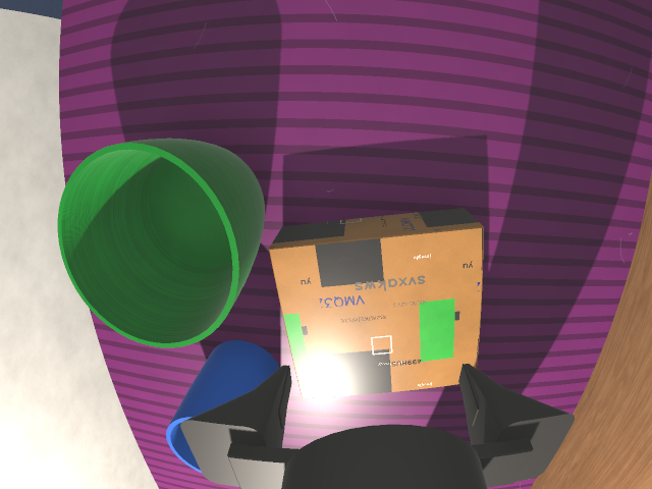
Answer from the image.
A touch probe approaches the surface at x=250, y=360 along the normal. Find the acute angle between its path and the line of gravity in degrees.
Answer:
88
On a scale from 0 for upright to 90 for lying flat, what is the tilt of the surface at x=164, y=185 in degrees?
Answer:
90
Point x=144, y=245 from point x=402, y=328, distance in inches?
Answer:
9.0
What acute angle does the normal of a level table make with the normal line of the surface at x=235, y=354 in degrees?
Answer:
88
